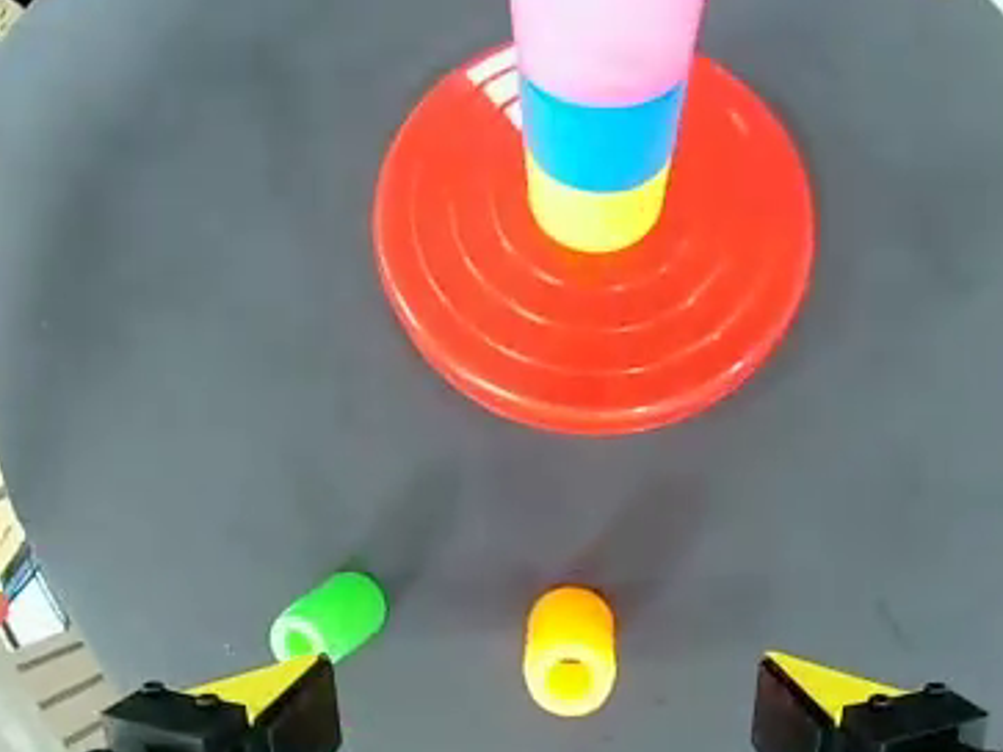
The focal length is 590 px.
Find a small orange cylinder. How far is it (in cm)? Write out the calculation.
Position in the image: (573, 637)
Edges: (526, 651), (614, 651)
Size in pixels = 614 − 526 = 88 px
True size ≈ 2.7 cm
Distance = focal length × true size / size in pixels = 590 × 2.7 / 88 = 18.1 cm
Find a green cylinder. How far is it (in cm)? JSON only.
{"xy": [338, 615], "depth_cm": 18.9}
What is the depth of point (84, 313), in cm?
22.8
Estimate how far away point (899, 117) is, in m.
0.21
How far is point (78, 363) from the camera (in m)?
0.23
